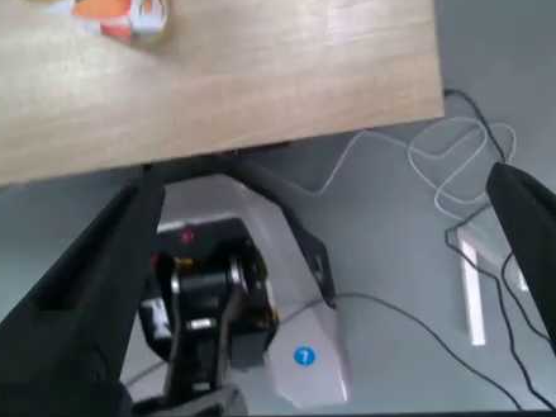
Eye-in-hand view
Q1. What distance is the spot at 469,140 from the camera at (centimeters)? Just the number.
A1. 104.8

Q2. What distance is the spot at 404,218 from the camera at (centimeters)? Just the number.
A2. 108.8

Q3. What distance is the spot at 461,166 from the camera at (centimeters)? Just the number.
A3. 106.0

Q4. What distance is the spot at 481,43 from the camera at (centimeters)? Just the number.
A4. 101.2

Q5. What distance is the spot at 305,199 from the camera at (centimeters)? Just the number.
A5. 110.7

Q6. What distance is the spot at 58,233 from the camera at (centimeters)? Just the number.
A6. 116.8

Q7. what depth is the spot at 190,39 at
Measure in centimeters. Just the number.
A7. 35.6

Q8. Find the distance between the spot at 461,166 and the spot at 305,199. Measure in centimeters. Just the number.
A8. 41.5

